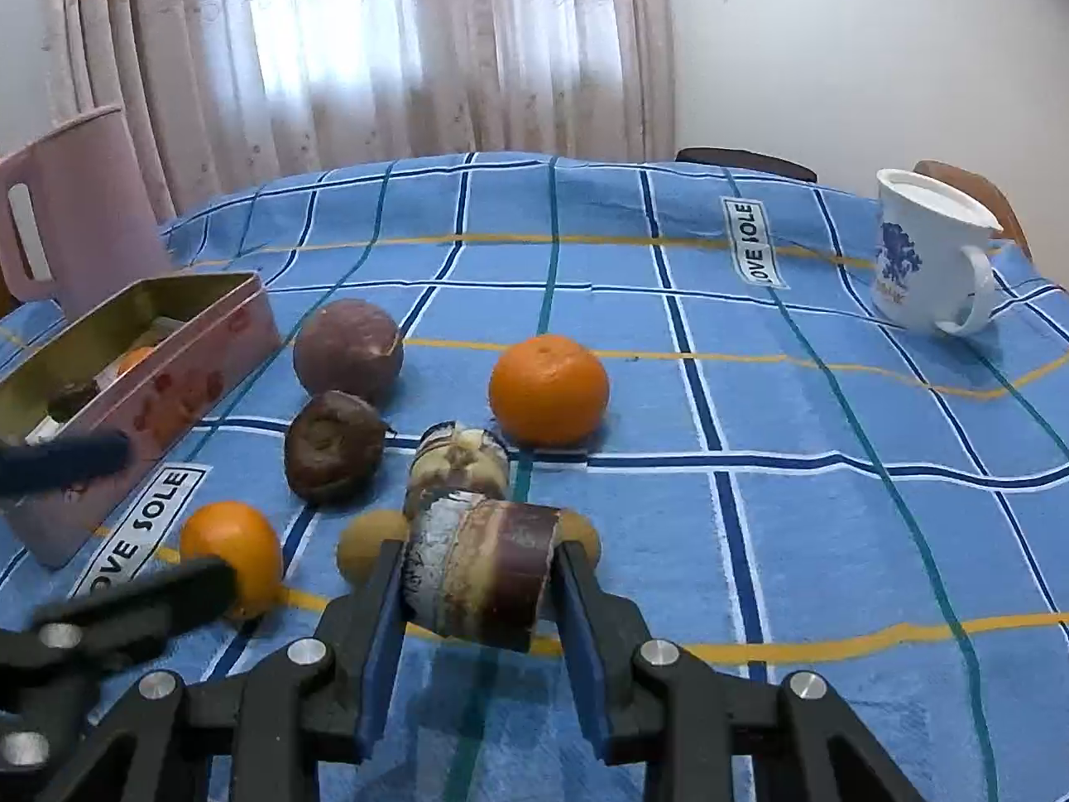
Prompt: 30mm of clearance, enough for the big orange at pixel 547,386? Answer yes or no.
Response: No.

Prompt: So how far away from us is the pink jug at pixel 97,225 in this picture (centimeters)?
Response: About 37.6cm.

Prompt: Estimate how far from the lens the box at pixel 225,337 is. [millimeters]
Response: About 252mm.

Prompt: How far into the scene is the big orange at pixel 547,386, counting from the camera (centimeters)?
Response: About 18.6cm.

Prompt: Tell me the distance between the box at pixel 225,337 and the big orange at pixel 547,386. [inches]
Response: About 7.1in.

